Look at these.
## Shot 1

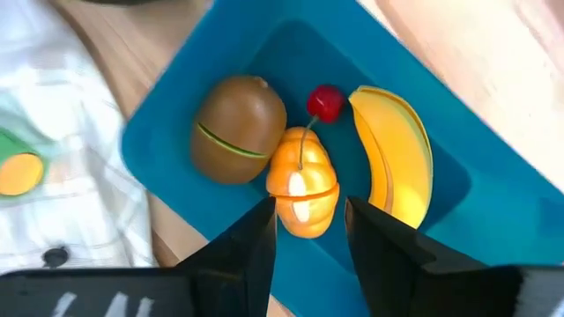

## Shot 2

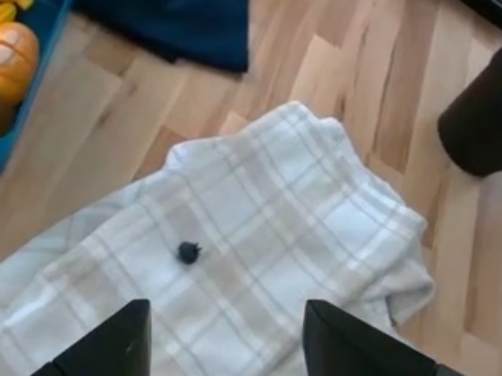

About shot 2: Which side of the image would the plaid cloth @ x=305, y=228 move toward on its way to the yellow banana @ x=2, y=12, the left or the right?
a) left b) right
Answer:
a
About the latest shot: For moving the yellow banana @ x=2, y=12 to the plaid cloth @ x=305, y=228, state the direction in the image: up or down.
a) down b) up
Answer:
a
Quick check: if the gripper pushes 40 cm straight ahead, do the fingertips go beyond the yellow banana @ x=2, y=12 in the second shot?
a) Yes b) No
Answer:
a
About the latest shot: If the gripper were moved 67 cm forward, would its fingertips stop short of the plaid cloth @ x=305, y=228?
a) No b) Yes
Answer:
a
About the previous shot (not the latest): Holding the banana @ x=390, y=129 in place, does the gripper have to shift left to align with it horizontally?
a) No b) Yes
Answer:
a
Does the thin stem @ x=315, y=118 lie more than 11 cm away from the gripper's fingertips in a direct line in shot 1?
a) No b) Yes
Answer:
a
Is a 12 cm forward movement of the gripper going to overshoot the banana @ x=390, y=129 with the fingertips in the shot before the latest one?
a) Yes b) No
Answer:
a
